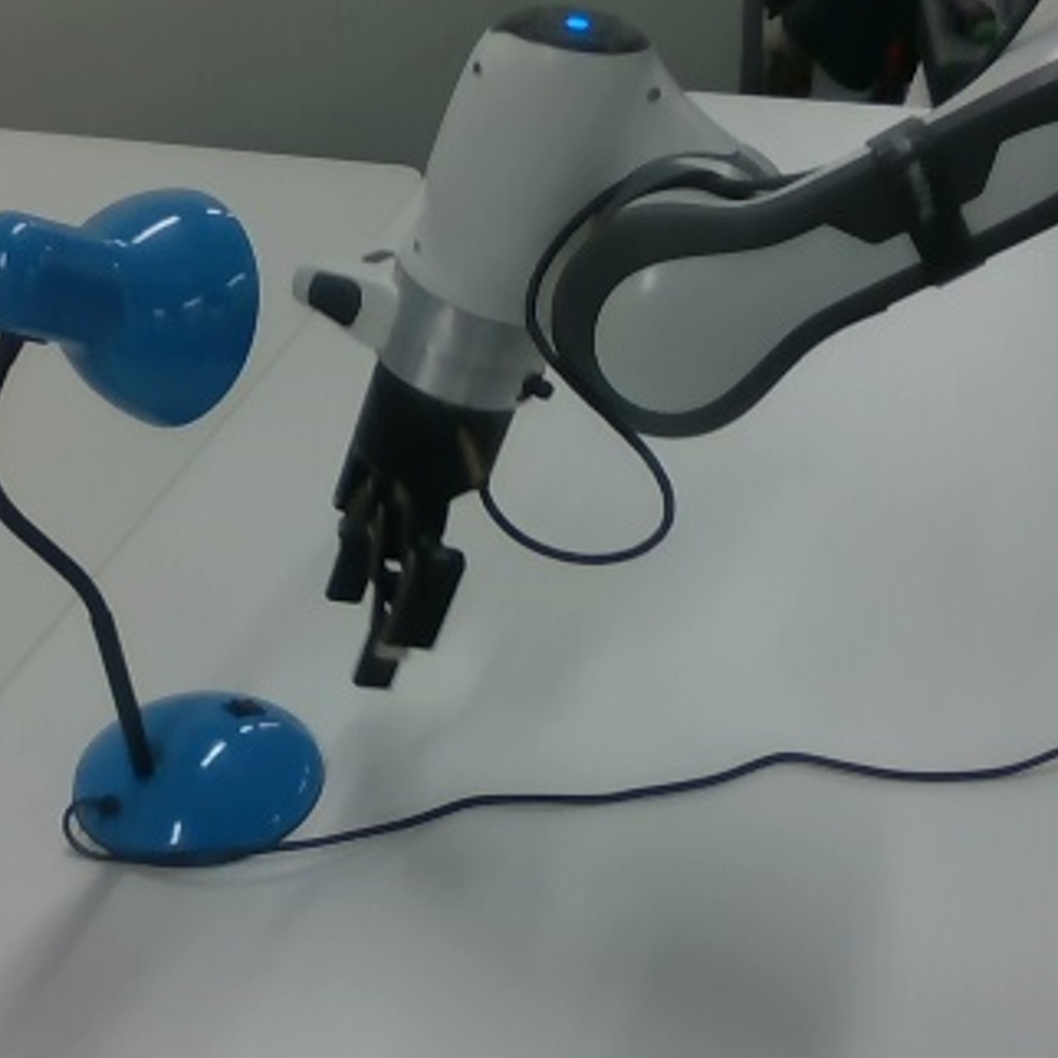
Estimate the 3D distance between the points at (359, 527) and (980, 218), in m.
0.402
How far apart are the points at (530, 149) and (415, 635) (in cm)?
25.5
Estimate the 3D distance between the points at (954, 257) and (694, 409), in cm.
12.0
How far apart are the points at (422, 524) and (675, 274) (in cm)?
23.0
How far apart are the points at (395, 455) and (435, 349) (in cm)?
6.5
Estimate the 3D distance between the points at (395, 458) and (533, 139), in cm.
17.8
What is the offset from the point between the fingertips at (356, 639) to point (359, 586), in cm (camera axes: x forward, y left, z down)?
2.4, -0.1, -2.9
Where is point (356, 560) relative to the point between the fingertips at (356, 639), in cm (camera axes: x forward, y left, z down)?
1.3, 0.0, -4.3
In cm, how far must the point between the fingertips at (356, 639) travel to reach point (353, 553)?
4.8
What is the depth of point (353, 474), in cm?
109.2
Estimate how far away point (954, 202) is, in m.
0.799
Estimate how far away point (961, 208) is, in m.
0.800
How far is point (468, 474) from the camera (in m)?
0.995
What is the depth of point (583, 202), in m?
0.908
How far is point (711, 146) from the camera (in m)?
0.902
